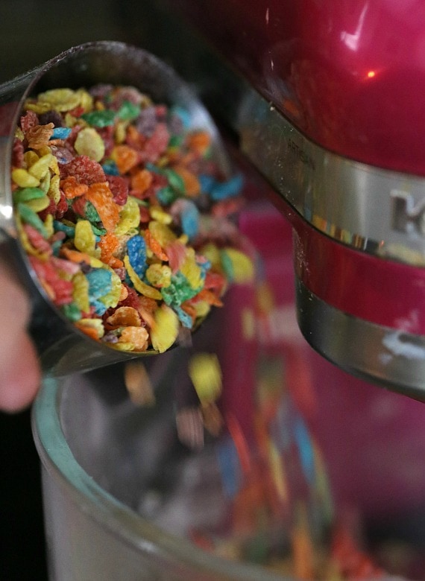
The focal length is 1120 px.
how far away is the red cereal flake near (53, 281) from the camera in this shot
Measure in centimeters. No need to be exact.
24 cm.

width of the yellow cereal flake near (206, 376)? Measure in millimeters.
9 mm.

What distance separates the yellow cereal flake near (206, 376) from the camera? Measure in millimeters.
315 mm.

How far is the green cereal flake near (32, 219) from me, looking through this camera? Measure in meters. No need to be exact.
0.24 m.

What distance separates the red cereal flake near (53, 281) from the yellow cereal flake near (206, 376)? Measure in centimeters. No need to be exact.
9 cm.

